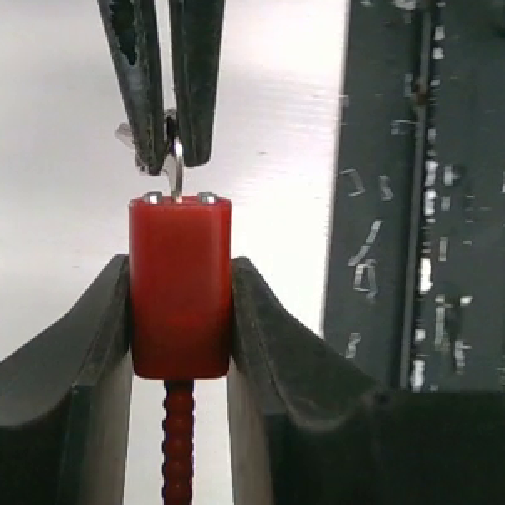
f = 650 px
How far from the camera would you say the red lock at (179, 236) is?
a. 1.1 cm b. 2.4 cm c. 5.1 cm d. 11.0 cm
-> d. 11.0 cm
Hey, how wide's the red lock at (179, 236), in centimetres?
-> 1.7 cm.
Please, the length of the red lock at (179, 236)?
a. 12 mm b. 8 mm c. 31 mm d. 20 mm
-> c. 31 mm
